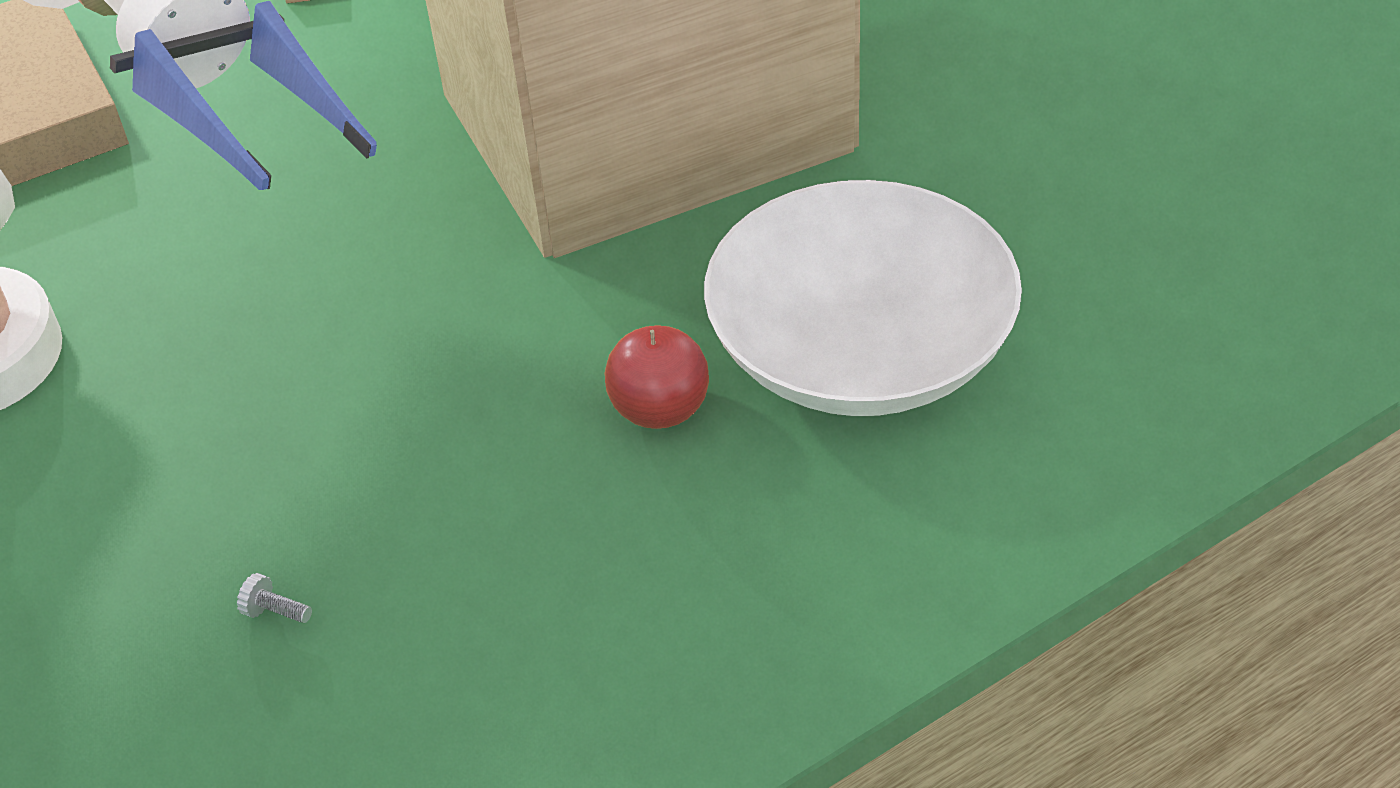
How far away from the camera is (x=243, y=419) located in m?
1.145

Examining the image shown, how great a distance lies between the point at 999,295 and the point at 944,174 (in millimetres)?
159

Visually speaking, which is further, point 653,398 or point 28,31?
point 28,31

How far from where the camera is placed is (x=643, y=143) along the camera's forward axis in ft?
3.917

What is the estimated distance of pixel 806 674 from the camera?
3.272 feet

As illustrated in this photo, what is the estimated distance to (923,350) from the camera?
114.7cm

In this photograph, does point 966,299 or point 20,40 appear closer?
point 966,299

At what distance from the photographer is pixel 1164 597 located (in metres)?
1.774

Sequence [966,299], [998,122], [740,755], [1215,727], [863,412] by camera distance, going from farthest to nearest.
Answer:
1. [1215,727]
2. [998,122]
3. [966,299]
4. [863,412]
5. [740,755]

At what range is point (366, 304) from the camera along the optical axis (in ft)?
3.962

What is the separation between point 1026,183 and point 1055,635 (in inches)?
13.93

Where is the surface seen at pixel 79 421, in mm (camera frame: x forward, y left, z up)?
(1152, 381, -17)

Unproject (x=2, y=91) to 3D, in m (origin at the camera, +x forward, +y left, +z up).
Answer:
(1.321, 0.491, 0.213)

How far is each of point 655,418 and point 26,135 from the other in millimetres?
514

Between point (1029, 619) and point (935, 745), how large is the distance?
2.279ft

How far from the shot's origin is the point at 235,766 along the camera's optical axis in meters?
0.978

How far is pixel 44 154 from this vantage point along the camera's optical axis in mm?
1303

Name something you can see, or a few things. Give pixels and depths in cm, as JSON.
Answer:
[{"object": "bowl", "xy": [862, 296], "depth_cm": 118.1}]
